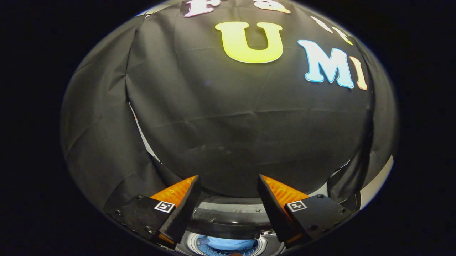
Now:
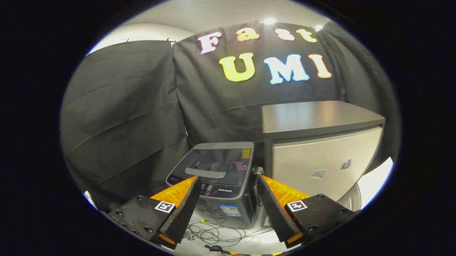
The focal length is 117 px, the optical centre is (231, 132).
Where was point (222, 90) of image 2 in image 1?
[218, 68]
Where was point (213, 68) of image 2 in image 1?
[211, 43]
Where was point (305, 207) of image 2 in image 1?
on the gripper
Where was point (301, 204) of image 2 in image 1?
on the gripper
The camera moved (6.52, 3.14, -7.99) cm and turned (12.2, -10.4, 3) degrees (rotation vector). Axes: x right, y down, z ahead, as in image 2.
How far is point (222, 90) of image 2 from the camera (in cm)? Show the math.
Same point in image 1: (218, 68)
Lens distortion: too large to triangulate
Depth ~ 59.2 cm
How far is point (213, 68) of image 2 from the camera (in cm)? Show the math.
Same point in image 1: (211, 43)
Lens distortion: too large to triangulate
Depth ~ 56.1 cm
